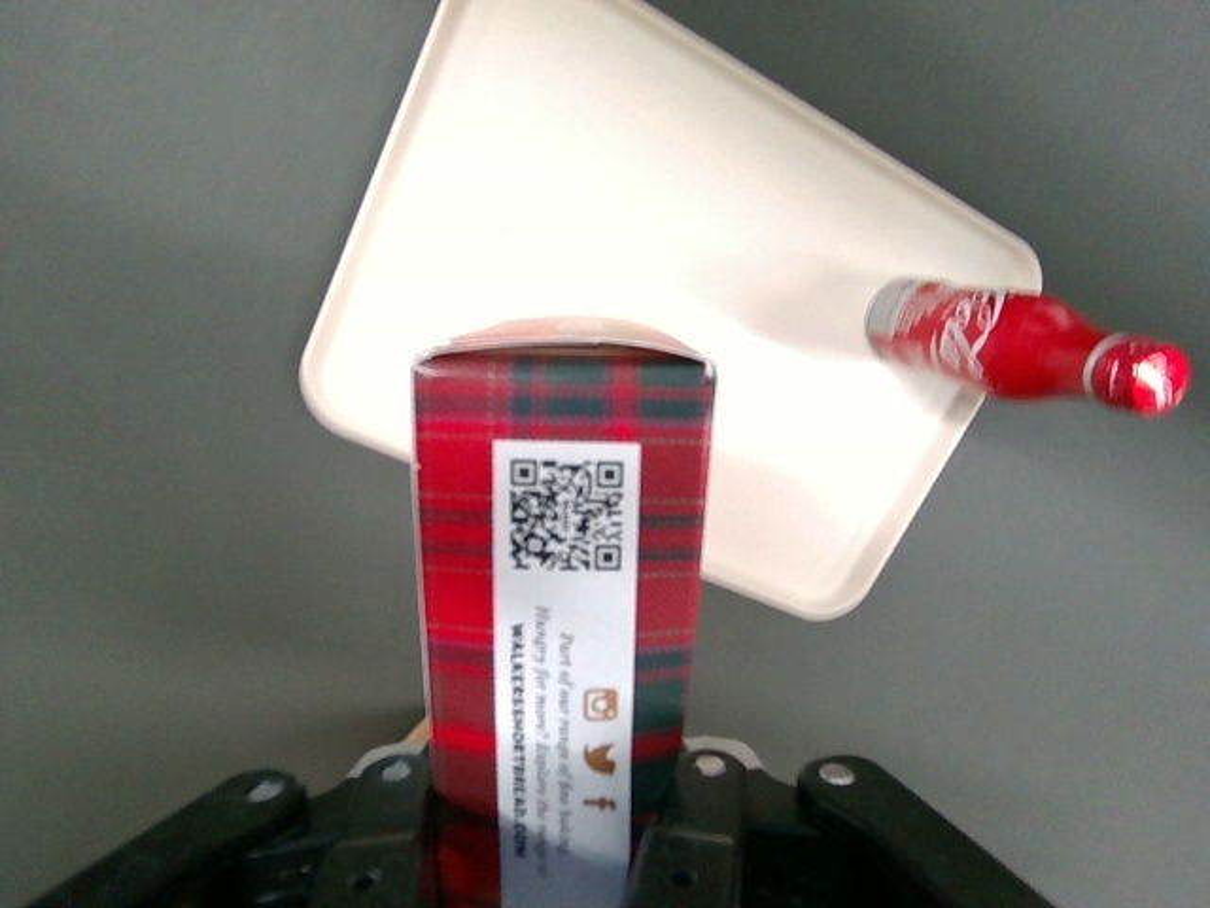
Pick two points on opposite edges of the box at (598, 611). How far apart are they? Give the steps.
Real span ≈ 4.0 cm
Endpoints: (424, 611), (696, 611)
Apparent span = 696 - 424 = 272 px
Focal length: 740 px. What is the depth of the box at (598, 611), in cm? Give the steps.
Depth = focal length · real span / apparent span = 740 · 4.0 / 272 = 10.9 cm
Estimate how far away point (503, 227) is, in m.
0.390
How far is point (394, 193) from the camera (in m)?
0.377
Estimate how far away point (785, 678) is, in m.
0.498
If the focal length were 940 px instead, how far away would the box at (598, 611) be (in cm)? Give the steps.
Depth = focal length · real span / apparent span = 940 · 4.0 / 272 = 13.8 cm
